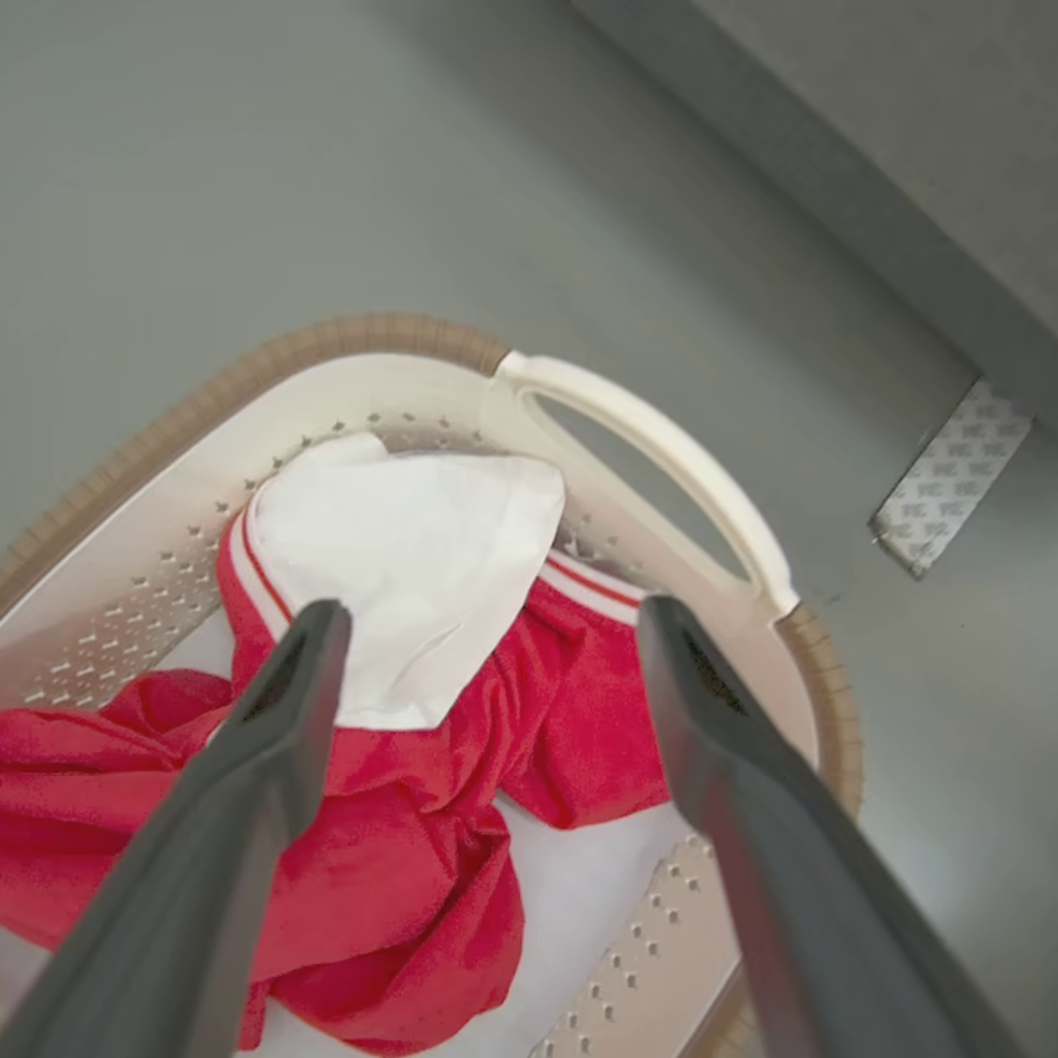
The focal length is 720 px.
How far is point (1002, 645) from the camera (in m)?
0.380
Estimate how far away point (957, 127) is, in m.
0.259
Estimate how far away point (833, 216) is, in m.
0.345
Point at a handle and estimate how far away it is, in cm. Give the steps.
Pixel: (540, 376)
Edge pixels: (516, 351), (790, 571)
Size in pixels = √((790 − 516)² + (571 − 351)²) = 351 px
True size ≈ 10.5 cm
Depth = focal length × true size / size in pixels = 720 × 10.5 / 351 = 21.5 cm
